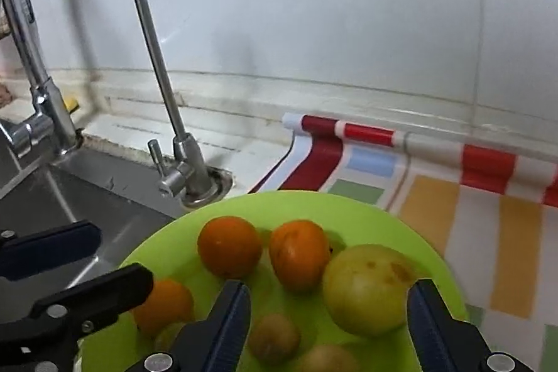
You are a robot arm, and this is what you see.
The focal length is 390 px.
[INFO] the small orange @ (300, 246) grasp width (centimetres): 3.4
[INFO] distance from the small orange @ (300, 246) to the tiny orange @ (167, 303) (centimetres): 8.2
